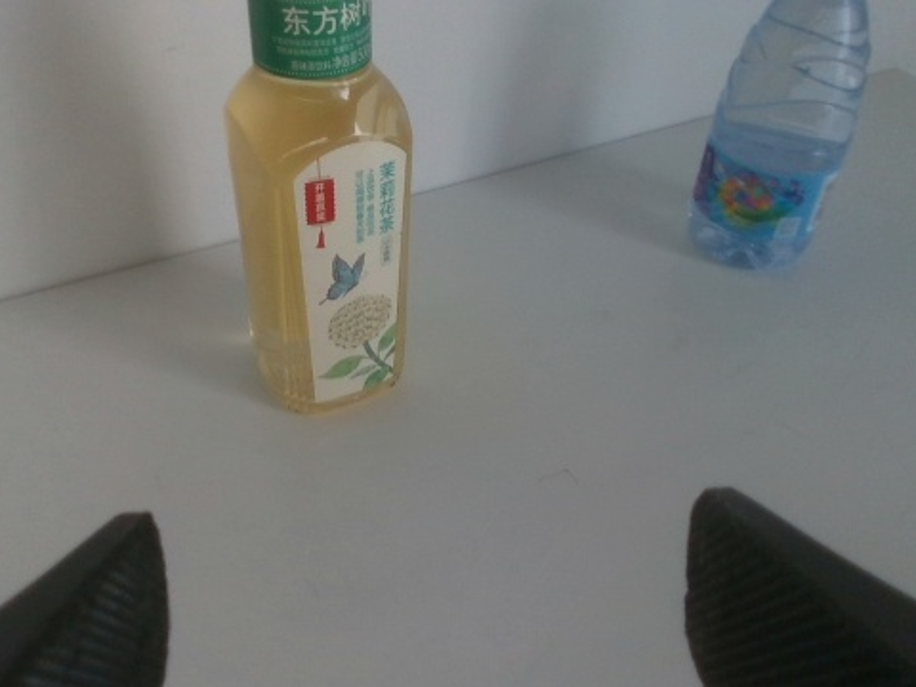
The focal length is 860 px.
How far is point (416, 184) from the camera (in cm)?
51.7
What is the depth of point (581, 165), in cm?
55.5
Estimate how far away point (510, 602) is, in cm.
31.4
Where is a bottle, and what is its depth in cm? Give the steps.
Pixel: (317, 117)
Opposite edges: (237, 206), (409, 206)
Size in the image = 409 - 237 = 172 px
Physical size ≈ 6.5 cm
Distance = focal length · physical size / size in the image = 860 · 6.5 / 172 = 32.5 cm
